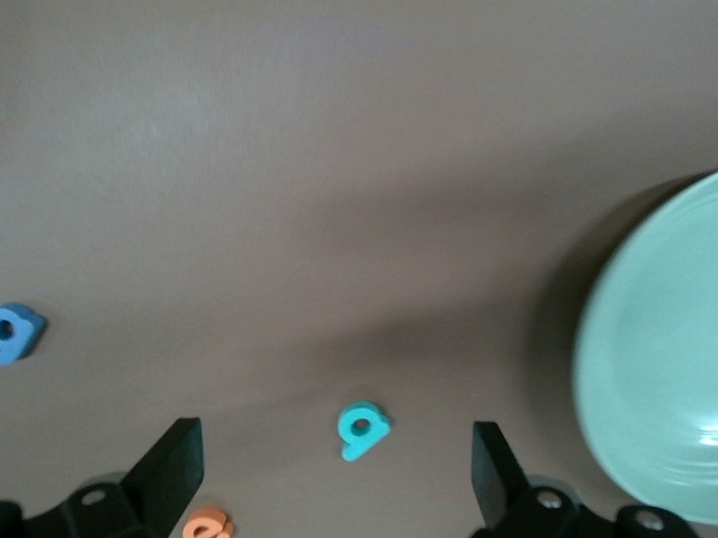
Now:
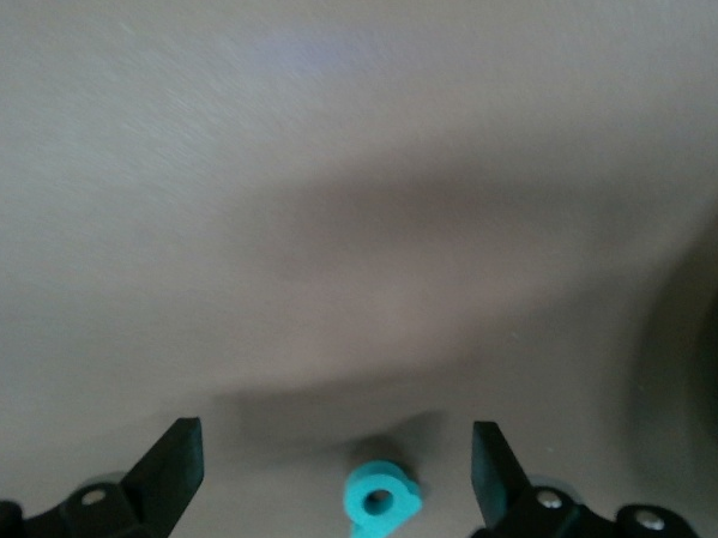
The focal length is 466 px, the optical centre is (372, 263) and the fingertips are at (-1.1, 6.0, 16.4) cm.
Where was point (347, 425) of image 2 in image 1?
[341, 376]
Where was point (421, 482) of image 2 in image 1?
[390, 416]
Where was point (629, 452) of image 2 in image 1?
[529, 397]
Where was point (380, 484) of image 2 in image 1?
[362, 415]
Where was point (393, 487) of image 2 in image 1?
[371, 417]
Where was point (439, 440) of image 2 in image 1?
[403, 387]
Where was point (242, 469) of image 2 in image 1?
[270, 404]
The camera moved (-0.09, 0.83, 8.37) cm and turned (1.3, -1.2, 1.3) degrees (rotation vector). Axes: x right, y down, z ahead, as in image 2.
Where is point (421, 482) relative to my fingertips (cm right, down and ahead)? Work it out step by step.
Same point in image 1: (390, 416)
Lens distortion: small
With the camera's turn undone = (390, 416) rotated by (-1.3, 1.2, -1.3) degrees = (404, 427)
Parallax in y = 427 − 482 = -55 px
Pixels from centre = 427 − 263 = 164 px
Depth = (focal length × move down − pixels from centre × move ahead) / parallax = (466 × 0.83 − 164 × 8.37) / (-55) = (386.78 − 1372.68) / (-55) = -985.9 / (-55) = 17.9 cm
Right of the camera = (x − centre x) × depth / focal length = (421 − 372) × 17.9 / 466 = 1.9 cm
Down from the camera = (y − centre y) × depth / focal length = (482 − 263) × 17.9 / 466 = 8.4 cm
From the fingertips = (right, down, depth) − fingertips = (1.9, 8.4, 17.9) − (-1.1, 6.0, 16.4) = (3.0, 2.4, 1.5) cm
Between the fingers? no
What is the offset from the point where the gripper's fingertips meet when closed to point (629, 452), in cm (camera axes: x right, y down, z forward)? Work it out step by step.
Same point in image 1: (529, 397)
Lens distortion: small
With the camera's turn undone = (529, 397) rotated by (-1.3, 1.2, -1.3) degrees = (544, 406)
Parallax in x = 544 − 629 = -85 px
Pixels from centre = 544 − 372 = 172 px
Depth = (focal length × move right − pixels from centre × move ahead) / parallax = (466 × (-0.09) − 172 × 8.37) / (-85) = (-41.94 − 1439.64) / (-85) = -1481.58 / (-85) = 17.4 cm
Right of the camera ≈ 9.8 cm
Down from the camera ≈ 7.2 cm
From the fingertips = (right, down, depth) − fingertips = (9.8, 7.2, 17.4) − (-1.1, 6.0, 16.4) = (10.9, 1.2, 1.0) cm
Between the fingers? no
